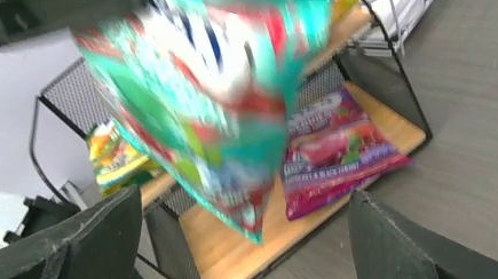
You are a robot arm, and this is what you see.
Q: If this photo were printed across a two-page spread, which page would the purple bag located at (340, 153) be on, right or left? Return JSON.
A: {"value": "right"}
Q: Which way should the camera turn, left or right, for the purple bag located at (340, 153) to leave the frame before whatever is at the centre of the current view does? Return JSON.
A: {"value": "left"}
